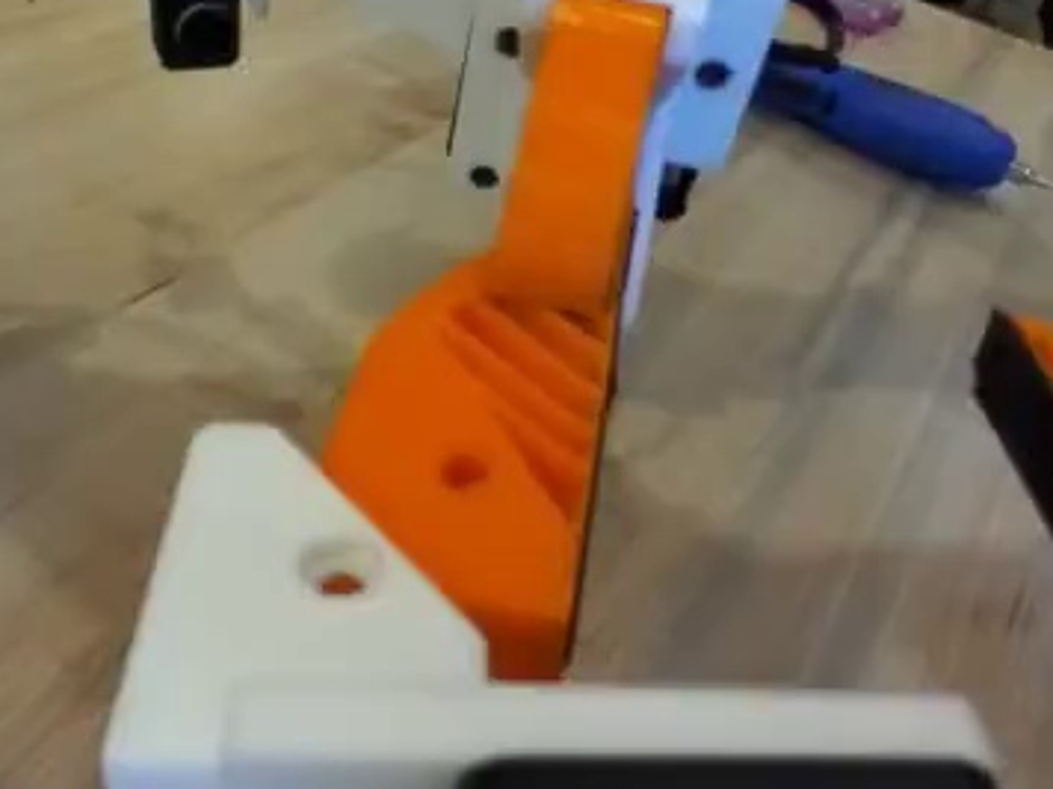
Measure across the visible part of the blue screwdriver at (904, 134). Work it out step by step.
True size ≈ 4.5 cm
Opposite edges: (892, 166), (921, 92)
Apparent size = √((921 − 892)² + (166 − 92)²) = 79 px
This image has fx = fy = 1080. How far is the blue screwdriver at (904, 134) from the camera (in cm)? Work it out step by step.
Depth = focal length × true size / apparent size = 1080 × 4.5 / 79 = 61.5 cm
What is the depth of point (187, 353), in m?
0.407
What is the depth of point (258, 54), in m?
0.610
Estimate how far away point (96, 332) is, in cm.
40.7
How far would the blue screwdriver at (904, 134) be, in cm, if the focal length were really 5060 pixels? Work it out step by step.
Depth = focal length × true size / apparent size = 5060 × 4.5 / 79 = 288.2 cm
